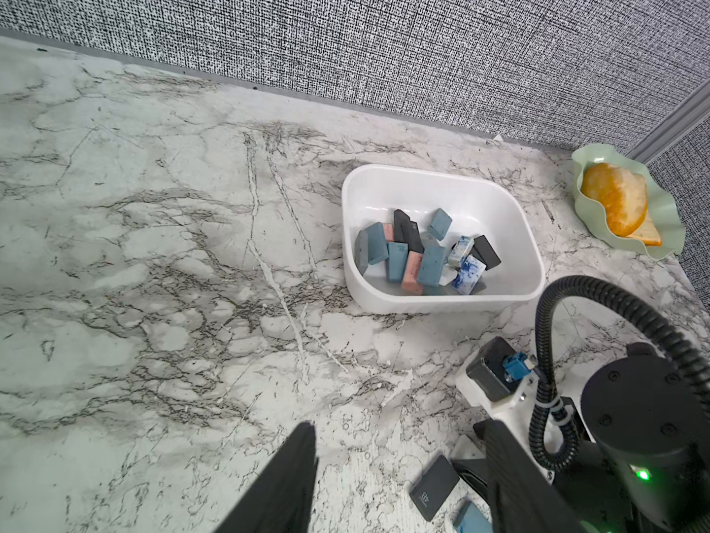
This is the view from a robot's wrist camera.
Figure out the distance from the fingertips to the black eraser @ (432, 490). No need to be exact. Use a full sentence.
From the fingertips, the distance to the black eraser @ (432, 490) comes to 0.25 m.
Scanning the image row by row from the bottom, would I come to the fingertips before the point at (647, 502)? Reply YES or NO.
NO.
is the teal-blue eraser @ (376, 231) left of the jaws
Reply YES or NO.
YES
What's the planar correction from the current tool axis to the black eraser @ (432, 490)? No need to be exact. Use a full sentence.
It's 0.03 m to the right and 0.23 m down in the gripper's frame.
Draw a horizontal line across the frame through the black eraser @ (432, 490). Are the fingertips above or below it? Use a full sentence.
In the frame, the fingertips are above the black eraser @ (432, 490).
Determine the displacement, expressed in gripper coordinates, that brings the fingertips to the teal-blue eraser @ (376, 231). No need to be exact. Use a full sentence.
It's 0.02 m to the left, 0.07 m down and 0.29 m forward.
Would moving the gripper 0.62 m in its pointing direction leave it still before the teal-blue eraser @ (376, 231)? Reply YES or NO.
NO
